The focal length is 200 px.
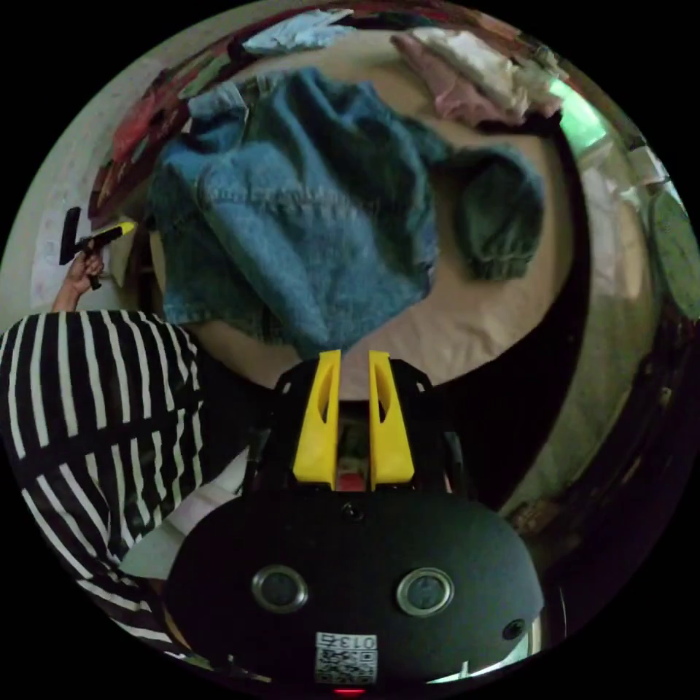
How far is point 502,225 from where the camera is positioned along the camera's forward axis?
0.517 feet

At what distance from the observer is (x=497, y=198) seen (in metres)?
0.14

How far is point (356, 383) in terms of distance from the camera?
0.961 feet

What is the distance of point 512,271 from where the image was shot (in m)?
0.18

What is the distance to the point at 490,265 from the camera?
0.19 meters

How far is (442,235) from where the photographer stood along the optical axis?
210mm

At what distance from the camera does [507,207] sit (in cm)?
14.3
